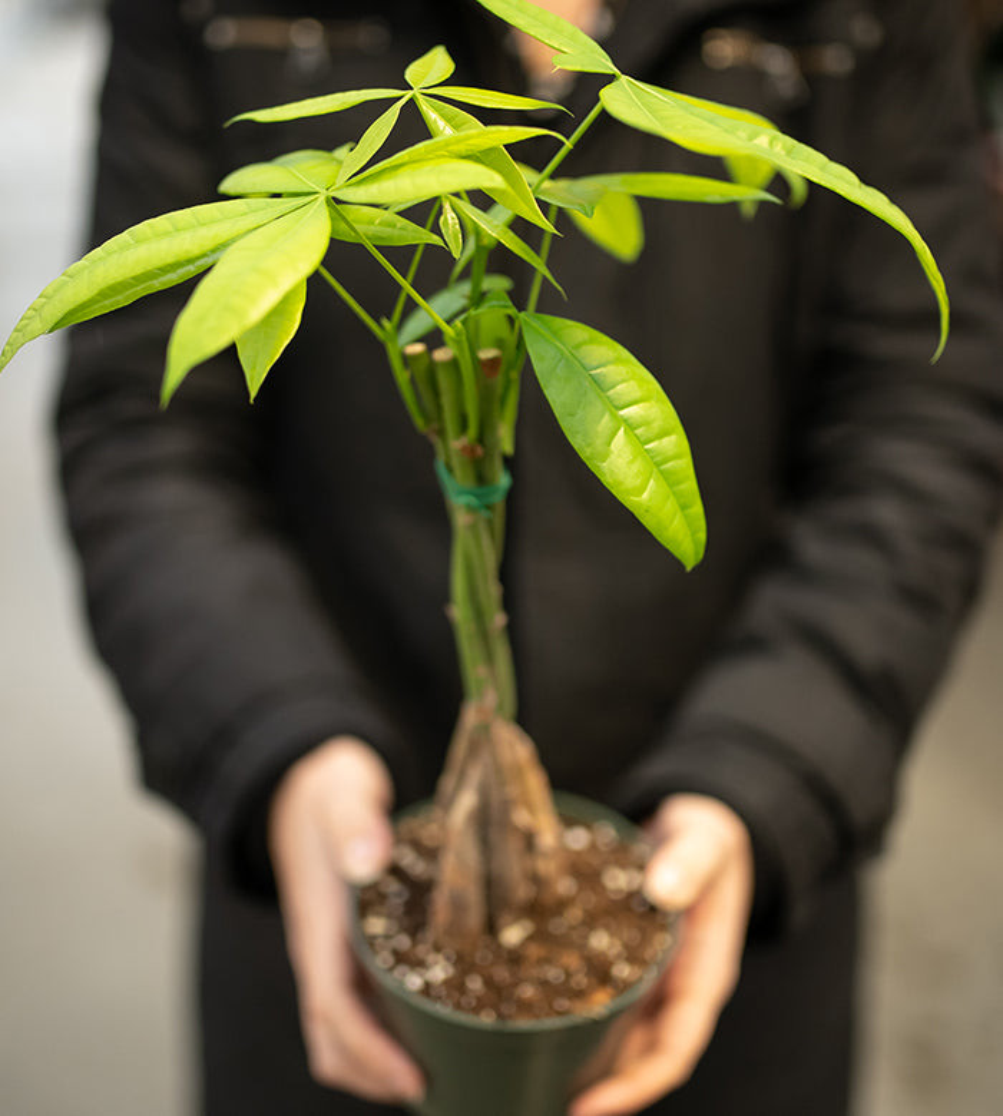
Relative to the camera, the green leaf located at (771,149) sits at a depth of 54 centimetres.
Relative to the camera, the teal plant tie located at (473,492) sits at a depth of 68 centimetres.
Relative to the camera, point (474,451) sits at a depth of 67 centimetres.
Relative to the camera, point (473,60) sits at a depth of 92 centimetres.
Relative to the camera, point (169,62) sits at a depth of 96 centimetres.
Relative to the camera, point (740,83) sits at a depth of 94 centimetres.
